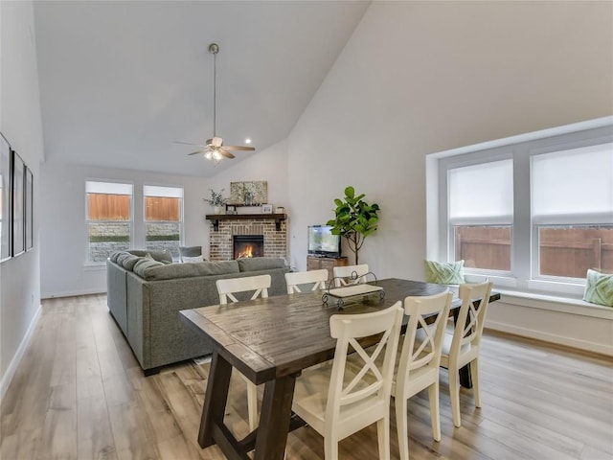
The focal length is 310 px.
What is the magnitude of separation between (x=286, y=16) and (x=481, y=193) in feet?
12.0

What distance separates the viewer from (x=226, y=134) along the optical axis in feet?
20.0

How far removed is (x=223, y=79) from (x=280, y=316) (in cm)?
436

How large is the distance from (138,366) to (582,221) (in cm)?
481

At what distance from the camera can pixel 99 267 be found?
20.0 ft

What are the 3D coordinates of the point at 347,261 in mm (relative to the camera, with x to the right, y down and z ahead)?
(741, 567, 5586)

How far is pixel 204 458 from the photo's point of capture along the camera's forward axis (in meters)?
1.70

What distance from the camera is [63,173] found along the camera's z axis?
584cm

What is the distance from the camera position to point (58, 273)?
573 cm

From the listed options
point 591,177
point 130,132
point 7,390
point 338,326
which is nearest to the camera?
point 338,326

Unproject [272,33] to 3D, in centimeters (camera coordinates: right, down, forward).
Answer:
(-50, -288, 449)

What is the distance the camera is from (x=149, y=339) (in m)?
2.68

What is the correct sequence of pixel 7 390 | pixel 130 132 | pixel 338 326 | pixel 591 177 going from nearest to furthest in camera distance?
pixel 338 326 < pixel 7 390 < pixel 591 177 < pixel 130 132

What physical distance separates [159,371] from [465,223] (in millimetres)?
4150

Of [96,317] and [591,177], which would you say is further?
[96,317]

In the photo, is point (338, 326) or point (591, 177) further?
point (591, 177)

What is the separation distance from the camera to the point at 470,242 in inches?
171

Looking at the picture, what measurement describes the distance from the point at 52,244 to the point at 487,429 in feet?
23.1

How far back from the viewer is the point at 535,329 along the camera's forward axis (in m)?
3.47

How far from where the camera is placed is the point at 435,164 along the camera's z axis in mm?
4516

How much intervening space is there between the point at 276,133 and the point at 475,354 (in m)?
5.87

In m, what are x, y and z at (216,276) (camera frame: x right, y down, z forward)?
(-0.90, 0.46, 3.07)

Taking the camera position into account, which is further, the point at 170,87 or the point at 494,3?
the point at 170,87
